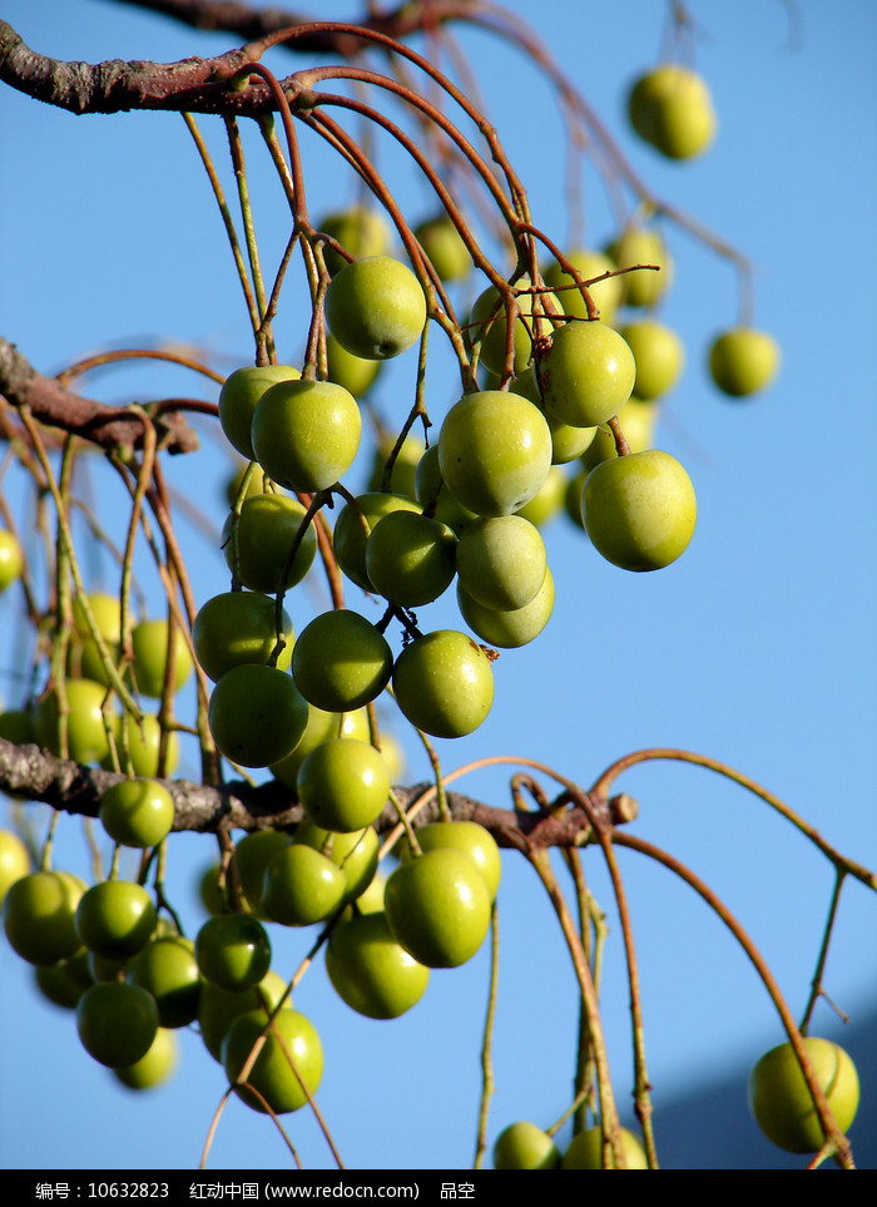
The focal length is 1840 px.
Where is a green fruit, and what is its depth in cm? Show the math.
Pixel: (494, 451)
Endpoints: (492, 390), (496, 514)
Apparent size = sqrt((496 - 492)^2 + (514 - 390)^2) = 124 px
Actual size: about 1.6 cm
Depth = focal length * actual size / apparent size = 1840 * 1.6 / 124 = 23.7 cm
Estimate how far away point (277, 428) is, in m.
0.24
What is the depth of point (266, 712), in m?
0.26
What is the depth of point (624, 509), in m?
0.25
